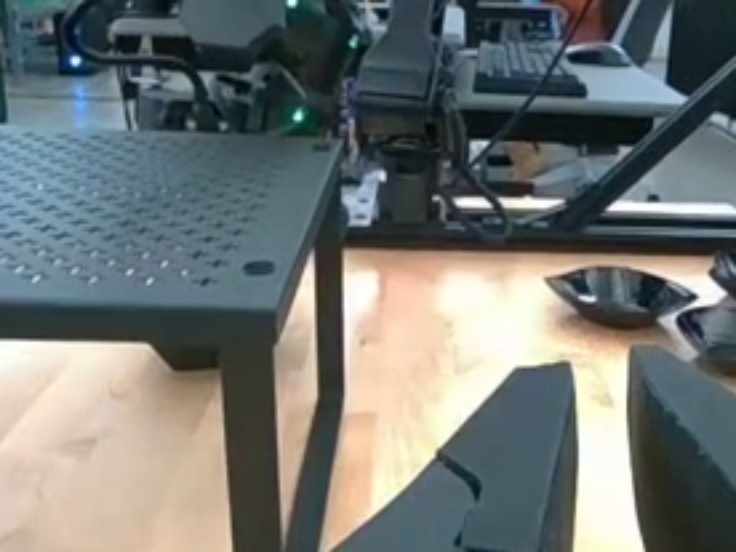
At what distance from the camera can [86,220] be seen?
323mm

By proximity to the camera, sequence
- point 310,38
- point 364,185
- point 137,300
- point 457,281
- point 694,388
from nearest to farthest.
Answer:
point 694,388, point 137,300, point 310,38, point 457,281, point 364,185

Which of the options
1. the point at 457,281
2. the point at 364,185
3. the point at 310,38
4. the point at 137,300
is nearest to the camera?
the point at 137,300

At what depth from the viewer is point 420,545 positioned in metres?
0.062

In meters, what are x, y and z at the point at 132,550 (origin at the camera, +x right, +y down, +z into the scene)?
(-0.098, 0.116, 0.395)

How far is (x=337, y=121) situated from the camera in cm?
60.8

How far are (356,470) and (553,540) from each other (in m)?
0.386

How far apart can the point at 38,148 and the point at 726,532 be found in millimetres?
402

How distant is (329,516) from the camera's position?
41.2 centimetres

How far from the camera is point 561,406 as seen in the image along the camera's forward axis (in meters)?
0.085

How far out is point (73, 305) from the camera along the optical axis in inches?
10.11

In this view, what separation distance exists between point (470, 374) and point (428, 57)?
0.294m

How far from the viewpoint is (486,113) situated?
1086mm

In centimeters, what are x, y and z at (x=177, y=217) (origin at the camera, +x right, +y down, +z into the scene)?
(-6.7, -2.2, 32.8)

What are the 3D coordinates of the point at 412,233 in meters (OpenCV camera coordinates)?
(0.041, -0.038, 0.759)

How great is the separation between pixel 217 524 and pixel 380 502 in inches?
2.88

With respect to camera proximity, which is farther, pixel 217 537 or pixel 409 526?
pixel 217 537

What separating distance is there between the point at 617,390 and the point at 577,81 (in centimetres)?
79.9

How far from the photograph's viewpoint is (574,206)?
755 mm

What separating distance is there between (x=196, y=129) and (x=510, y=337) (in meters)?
0.244

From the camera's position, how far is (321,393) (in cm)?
47.0

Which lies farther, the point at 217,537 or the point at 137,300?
the point at 217,537

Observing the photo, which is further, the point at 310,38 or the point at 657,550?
the point at 310,38
